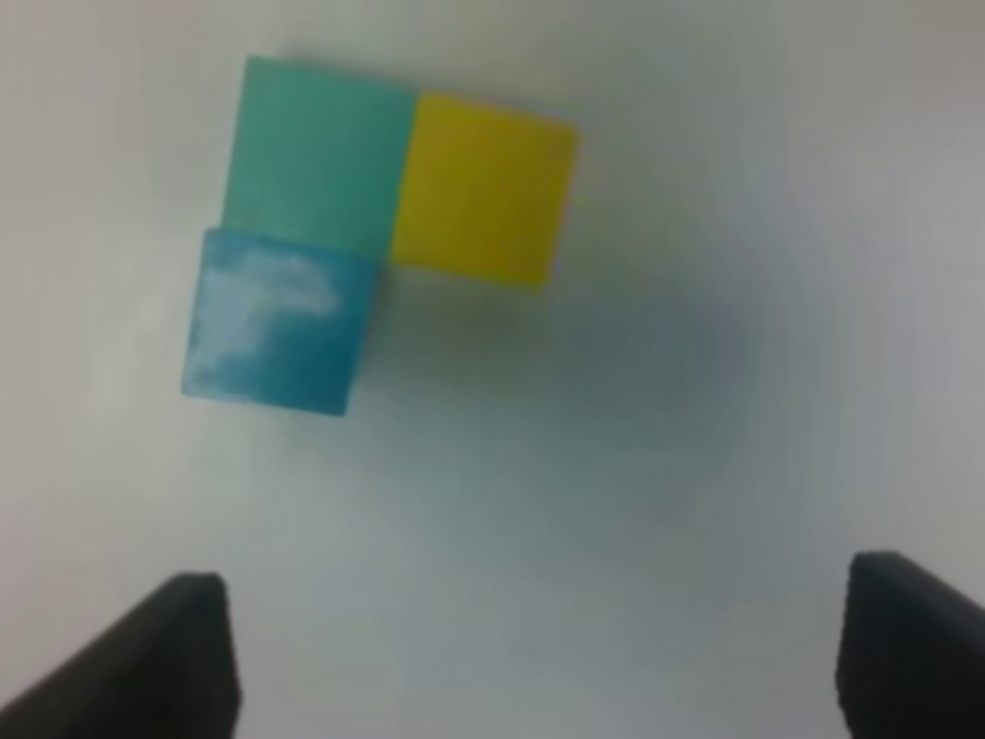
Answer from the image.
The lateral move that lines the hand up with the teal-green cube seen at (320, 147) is 42 millimeters to the left.
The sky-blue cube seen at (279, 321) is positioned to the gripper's left.
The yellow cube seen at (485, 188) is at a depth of 241 millimeters.
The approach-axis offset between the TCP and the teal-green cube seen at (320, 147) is 140 millimeters.
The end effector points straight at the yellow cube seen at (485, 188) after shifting 1 millimeter to the left and 24 millimeters up.
